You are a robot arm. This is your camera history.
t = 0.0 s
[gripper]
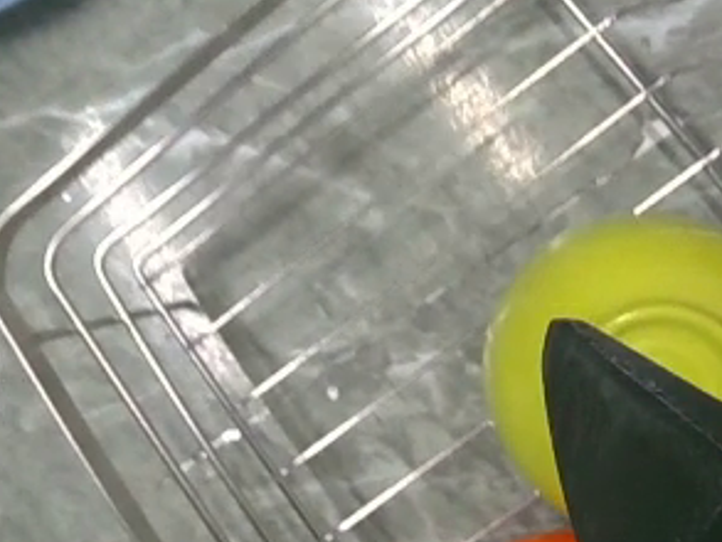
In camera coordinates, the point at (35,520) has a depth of 41.4 cm.
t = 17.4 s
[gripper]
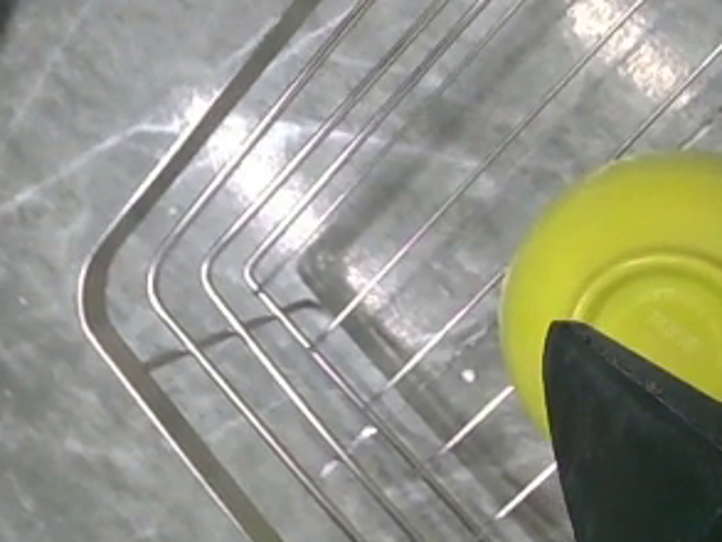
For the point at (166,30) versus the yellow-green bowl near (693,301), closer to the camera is the yellow-green bowl near (693,301).
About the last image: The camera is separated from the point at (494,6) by 36.2 cm.
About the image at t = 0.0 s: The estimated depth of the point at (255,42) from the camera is 40.2 cm.
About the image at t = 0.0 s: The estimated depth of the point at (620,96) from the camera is 37.6 cm.
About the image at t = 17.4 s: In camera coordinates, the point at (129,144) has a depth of 41.8 cm.
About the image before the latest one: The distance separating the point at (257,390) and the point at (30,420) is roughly 10.3 cm.
